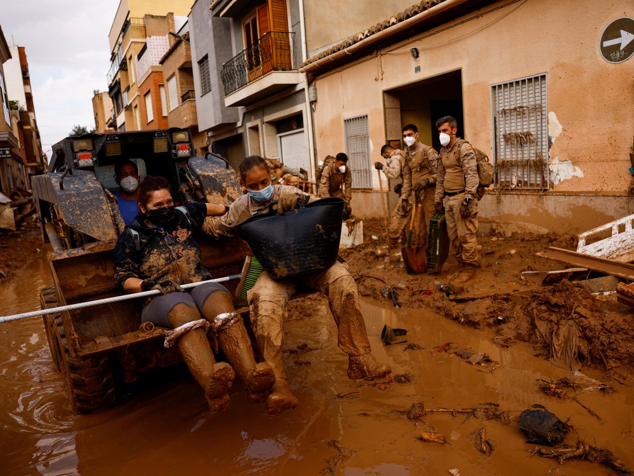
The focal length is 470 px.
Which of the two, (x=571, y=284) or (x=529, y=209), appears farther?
(x=529, y=209)

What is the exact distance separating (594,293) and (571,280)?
377 millimetres

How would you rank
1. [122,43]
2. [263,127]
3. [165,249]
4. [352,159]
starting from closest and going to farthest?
[165,249] → [352,159] → [263,127] → [122,43]

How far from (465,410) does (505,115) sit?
5.92m

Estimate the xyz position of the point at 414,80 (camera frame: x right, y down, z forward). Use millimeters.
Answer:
(1928, -3103, 9411)

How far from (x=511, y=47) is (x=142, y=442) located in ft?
24.1

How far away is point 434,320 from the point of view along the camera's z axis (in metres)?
5.08

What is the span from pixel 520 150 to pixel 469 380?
5.12m

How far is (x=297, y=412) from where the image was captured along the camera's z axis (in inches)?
131

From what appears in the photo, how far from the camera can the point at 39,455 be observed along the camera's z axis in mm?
3045

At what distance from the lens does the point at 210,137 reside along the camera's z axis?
21.3 metres

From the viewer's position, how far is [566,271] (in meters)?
4.95

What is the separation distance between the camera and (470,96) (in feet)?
27.2

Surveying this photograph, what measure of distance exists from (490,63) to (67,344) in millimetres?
7403

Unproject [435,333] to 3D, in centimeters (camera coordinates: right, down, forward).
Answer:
(117, 94, 472)

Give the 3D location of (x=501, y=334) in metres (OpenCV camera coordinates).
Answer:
(1.70, 0.90, 4.43)

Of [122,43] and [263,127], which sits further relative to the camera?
[122,43]

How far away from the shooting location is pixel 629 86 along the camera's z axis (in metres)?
5.94

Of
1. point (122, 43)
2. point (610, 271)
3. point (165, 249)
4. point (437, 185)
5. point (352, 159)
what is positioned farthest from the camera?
point (122, 43)

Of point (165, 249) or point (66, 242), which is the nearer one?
point (165, 249)

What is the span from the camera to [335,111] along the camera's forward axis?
39.5 ft

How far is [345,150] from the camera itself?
11936mm

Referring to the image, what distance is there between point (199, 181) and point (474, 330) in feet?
10.2
